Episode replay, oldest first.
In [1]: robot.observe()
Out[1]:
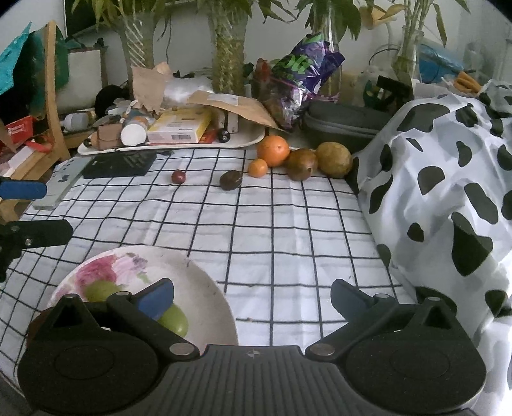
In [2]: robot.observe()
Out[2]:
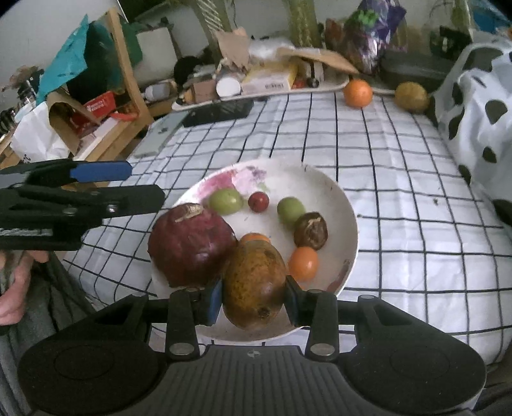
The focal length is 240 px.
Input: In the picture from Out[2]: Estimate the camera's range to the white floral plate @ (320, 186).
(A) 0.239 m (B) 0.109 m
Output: (A)
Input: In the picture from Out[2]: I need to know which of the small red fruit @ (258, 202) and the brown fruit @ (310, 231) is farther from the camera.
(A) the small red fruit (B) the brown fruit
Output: (A)
